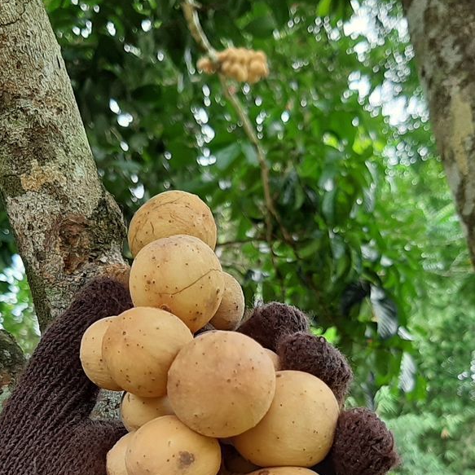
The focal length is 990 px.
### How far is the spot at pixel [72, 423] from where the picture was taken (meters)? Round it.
That's 0.40 meters.

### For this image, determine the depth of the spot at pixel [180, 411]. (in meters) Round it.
About 0.34 meters.

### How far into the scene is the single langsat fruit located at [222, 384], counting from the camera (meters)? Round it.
Looks like 0.34 meters.

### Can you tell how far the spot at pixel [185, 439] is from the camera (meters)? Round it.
That's 0.34 meters.

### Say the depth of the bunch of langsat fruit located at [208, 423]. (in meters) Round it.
Its depth is about 0.34 meters.

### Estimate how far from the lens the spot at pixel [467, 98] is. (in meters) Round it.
0.58 meters or so.

